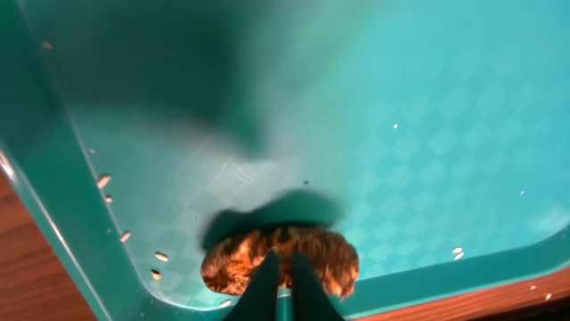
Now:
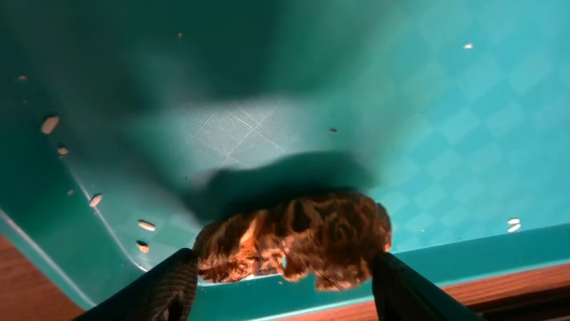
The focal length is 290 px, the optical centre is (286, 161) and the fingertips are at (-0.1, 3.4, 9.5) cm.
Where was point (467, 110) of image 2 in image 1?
[402, 168]
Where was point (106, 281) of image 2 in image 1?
[124, 304]
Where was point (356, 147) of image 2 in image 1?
[324, 193]
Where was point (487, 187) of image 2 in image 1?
[430, 223]
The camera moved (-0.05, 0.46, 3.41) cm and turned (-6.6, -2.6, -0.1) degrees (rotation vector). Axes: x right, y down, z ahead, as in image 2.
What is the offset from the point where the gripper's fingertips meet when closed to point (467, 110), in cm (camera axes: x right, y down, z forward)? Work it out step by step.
Same point in image 1: (402, 168)
Lens distortion: small
With the camera's turn undone = (402, 168) rotated by (6.6, 2.6, 0.1) degrees = (418, 135)
Parallax in x = 418 - 467 = -49 px
Pixels from centre = 418 - 286 = 132 px
Depth = (focal length * move right - pixels from centre * move ahead) / parallax = (290 * (-0.05) - 132 * 3.41) / (-49) = (-14.5 - 450.12) / (-49) = -464.62 / (-49) = 9.5 cm
Right of the camera = (x - centre x) * depth / focal length = (467 - 286) * 9.5 / 290 = 5.9 cm
Down from the camera = (y - centre y) * depth / focal length = (110 - 161) * 9.5 / 290 = -1.7 cm
From the fingertips = (right, down, depth) - fingertips = (5.9, -1.7, 9.5) - (-0.1, 3.4, 9.5) = (6.0, -5.1, 0.0) cm
Between the fingers? no
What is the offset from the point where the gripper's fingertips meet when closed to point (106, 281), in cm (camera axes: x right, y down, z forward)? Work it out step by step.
Same point in image 1: (124, 304)
Lens distortion: small
With the camera's turn undone = (124, 304) rotated by (6.6, 2.6, 0.1) degrees = (148, 262)
Parallax in x = 148 - 106 = 42 px
Pixels from centre = 148 - 286 = -138 px
Depth = (focal length * move right - pixels from centre * move ahead) / parallax = (290 * (-0.05) - (-138) * 3.41) / 42 = (-14.5 - (-470.58)) / 42 = 456.08 / 42 = 10.9 cm
Right of the camera = (x - centre x) * depth / focal length = (106 - 286) * 10.9 / 290 = -6.8 cm
Down from the camera = (y - centre y) * depth / focal length = (281 - 161) * 10.9 / 290 = 4.5 cm
From the fingertips = (right, down, depth) - fingertips = (-6.8, 4.5, 10.9) - (-0.1, 3.4, 9.5) = (-6.7, 1.1, 1.4) cm
Between the fingers? no
